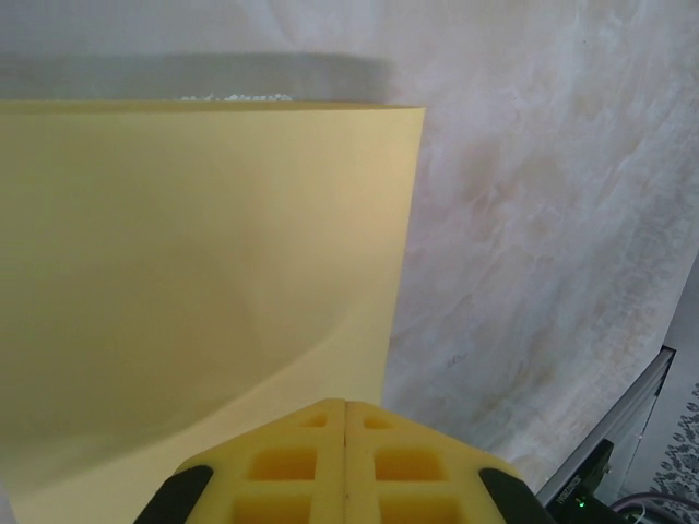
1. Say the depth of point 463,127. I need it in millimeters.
132 millimeters
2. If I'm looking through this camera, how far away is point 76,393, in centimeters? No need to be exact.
7 centimeters
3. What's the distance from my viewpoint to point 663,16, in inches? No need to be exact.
8 inches
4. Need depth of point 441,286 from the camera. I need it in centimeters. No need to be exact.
15 centimeters
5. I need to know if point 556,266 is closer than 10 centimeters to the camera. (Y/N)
N
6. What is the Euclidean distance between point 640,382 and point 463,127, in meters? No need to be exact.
0.57 meters
